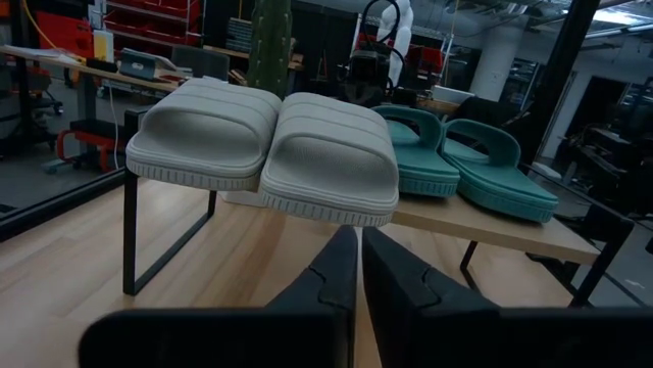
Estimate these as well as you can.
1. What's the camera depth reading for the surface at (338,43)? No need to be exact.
roughly 5.4 meters
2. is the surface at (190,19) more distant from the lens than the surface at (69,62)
yes
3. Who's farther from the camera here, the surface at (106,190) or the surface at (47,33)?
the surface at (47,33)
